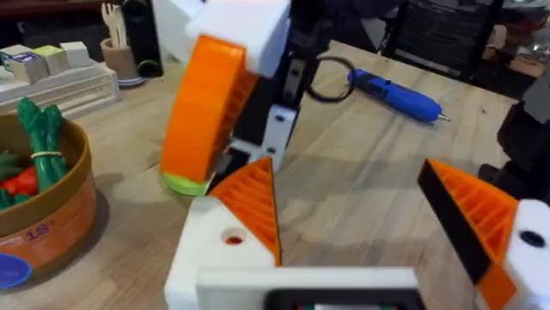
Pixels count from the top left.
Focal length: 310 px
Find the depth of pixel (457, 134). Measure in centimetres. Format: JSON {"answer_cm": 58.9}
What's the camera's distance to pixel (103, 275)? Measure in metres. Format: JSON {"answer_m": 0.288}
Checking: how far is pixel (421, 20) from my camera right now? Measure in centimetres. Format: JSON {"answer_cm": 157.8}
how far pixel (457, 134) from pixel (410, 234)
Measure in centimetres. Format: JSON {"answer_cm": 31.0}
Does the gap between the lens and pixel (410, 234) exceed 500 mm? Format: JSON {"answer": false}
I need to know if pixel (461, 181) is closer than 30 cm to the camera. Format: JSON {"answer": true}
